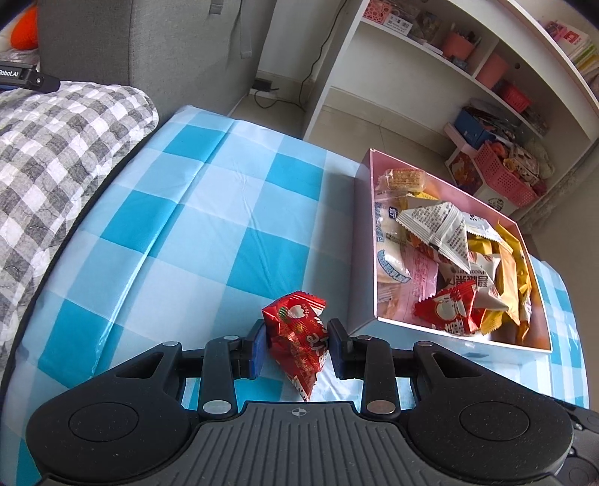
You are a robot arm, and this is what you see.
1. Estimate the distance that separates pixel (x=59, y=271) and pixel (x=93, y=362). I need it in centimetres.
7.6cm.
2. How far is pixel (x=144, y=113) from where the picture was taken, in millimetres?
224mm.
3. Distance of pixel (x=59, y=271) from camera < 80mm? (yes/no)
No.
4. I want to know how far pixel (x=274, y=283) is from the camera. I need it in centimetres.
20.9cm.
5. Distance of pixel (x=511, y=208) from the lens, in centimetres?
93.0cm.
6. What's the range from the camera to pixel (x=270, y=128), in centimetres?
85.9cm.
